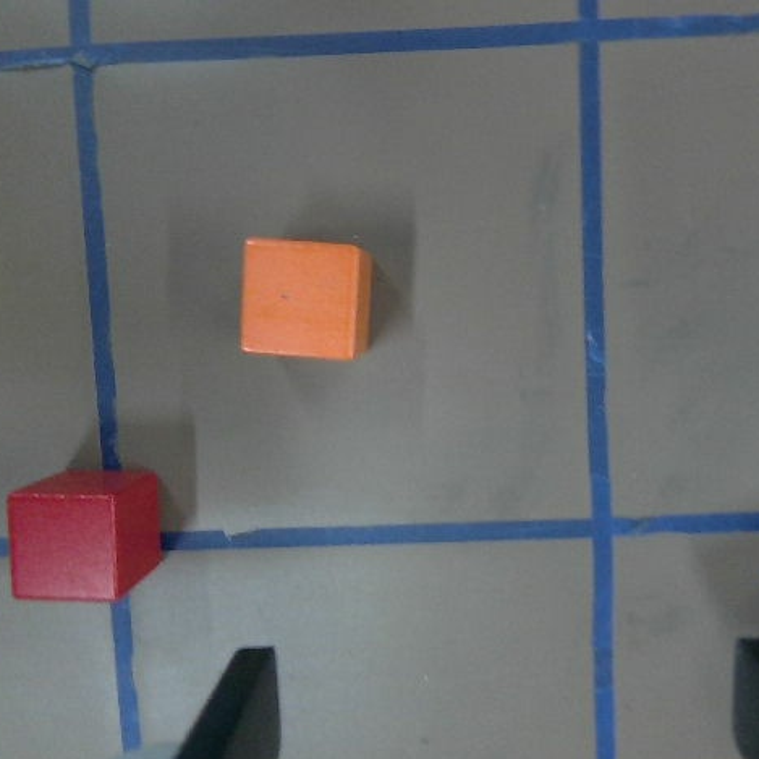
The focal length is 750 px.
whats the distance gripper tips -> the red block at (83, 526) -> About 24 cm.
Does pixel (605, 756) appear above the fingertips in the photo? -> No.
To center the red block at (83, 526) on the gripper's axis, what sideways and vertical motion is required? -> Left: 17 cm, then down: 2 cm.
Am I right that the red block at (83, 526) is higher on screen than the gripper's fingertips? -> Yes.
